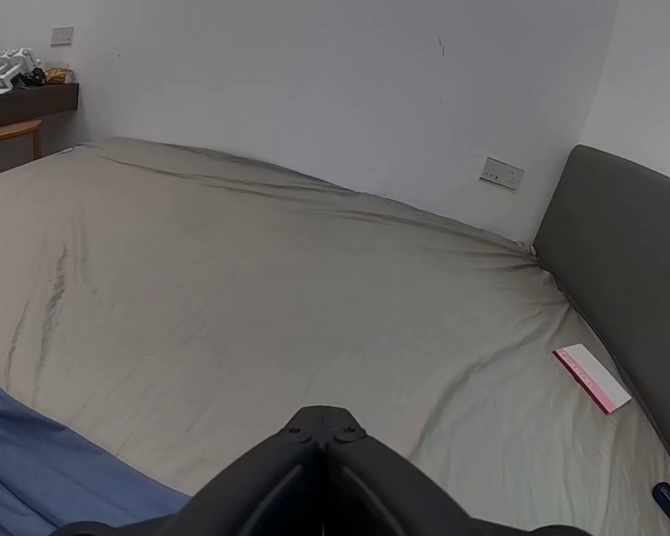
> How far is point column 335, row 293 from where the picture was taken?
71.7 centimetres
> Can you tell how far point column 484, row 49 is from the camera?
106.9 centimetres
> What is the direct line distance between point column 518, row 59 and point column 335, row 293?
116.4 centimetres
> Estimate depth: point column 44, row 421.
29.7 centimetres
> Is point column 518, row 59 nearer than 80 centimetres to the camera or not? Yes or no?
no
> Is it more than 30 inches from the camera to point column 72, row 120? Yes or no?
yes
